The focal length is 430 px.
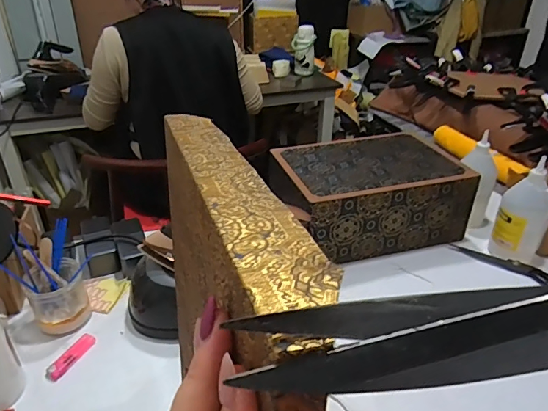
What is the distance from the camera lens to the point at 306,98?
185.4 centimetres

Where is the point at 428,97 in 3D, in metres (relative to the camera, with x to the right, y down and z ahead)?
(0.465, -0.324, 1.313)

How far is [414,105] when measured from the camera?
1.37 m

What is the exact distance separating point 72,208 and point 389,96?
138.6cm

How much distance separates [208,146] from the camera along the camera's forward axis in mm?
277

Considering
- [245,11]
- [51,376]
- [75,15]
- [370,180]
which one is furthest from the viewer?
[245,11]

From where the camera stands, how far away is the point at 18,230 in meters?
0.64

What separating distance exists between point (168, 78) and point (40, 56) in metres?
0.67

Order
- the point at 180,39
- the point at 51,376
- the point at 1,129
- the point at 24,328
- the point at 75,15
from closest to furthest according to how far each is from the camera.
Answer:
the point at 51,376
the point at 24,328
the point at 180,39
the point at 1,129
the point at 75,15

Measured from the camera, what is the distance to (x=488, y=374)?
119mm

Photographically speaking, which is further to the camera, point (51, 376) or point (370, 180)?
point (370, 180)

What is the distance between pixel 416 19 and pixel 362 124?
1.900ft

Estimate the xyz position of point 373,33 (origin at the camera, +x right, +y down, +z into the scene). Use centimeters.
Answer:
(50.5, -87.4, 220.0)

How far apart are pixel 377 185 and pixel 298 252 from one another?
0.62 metres

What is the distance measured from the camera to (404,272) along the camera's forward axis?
764mm

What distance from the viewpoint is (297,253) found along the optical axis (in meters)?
0.16

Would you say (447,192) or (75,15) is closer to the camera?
(447,192)

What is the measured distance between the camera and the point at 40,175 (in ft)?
5.70

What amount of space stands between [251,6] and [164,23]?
1.04m

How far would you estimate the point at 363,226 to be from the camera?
768mm

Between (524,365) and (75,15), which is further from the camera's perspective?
(75,15)

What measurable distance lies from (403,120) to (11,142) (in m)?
1.34

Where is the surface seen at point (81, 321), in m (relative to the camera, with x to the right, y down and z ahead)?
(-0.297, 0.179, 0.644)
